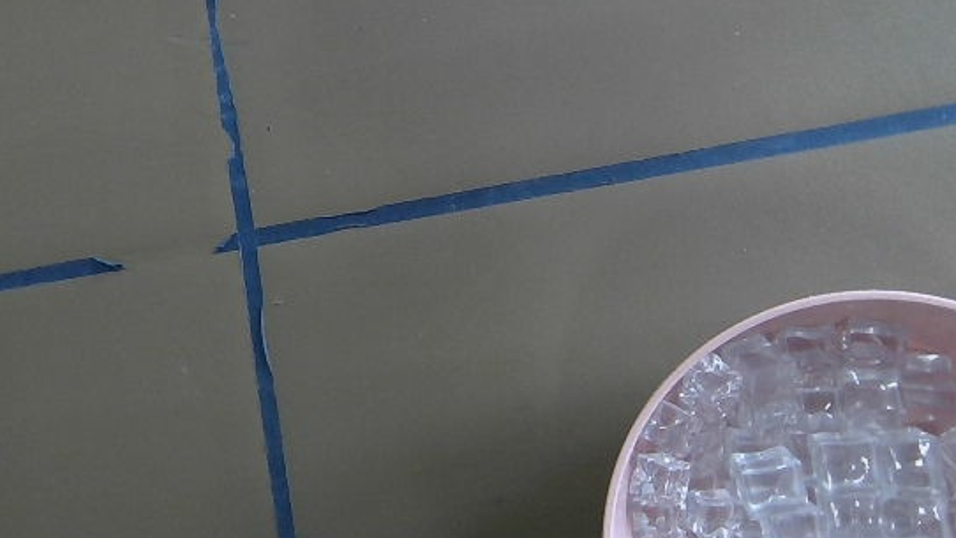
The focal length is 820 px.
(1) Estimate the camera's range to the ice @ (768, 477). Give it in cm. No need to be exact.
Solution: 35 cm
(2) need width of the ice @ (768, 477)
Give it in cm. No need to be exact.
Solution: 3 cm
